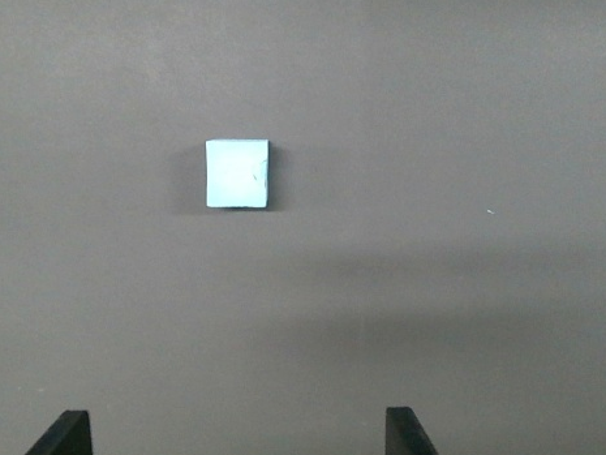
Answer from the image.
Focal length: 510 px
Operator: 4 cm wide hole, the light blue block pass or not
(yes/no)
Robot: no
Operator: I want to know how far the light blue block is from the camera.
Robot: ~47.4 cm
